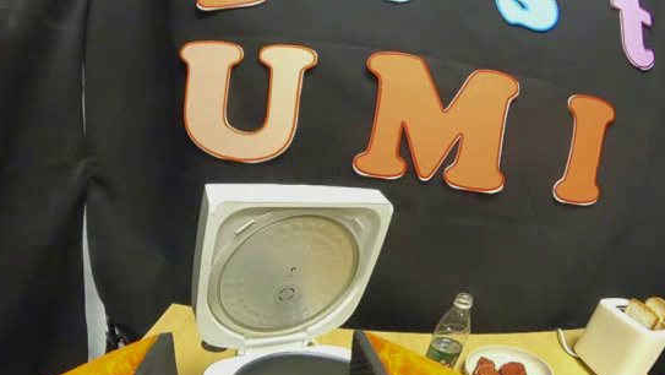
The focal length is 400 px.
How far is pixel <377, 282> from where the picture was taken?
92.3 centimetres.
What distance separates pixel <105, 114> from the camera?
85.4 centimetres.
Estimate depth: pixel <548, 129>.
85.3 centimetres.
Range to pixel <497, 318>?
93.9 centimetres.
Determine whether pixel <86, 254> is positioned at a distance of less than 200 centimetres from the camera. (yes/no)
Yes.
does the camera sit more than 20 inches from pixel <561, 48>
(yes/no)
Yes.
